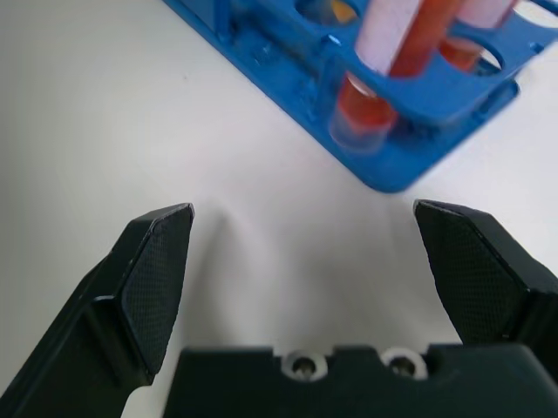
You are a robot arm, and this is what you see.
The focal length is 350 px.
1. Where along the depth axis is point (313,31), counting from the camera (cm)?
about 13 cm
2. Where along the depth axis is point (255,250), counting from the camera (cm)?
about 12 cm
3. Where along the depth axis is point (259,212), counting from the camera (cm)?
about 13 cm
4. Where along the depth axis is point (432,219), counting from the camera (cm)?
about 9 cm
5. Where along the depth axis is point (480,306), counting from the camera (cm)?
about 7 cm
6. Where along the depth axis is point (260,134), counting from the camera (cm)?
about 15 cm
